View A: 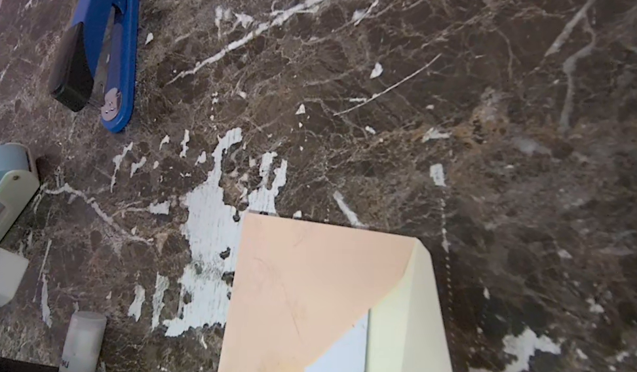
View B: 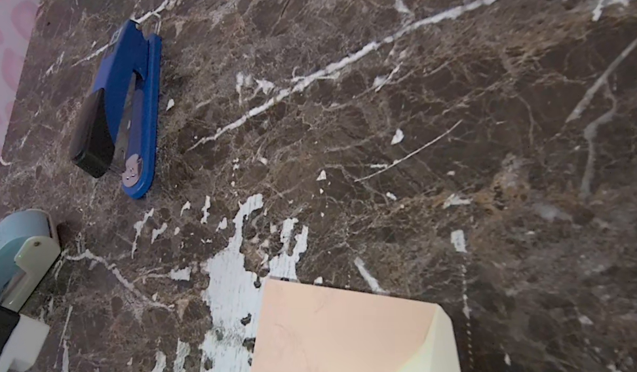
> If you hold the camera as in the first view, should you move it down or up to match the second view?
up
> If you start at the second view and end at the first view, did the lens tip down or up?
down
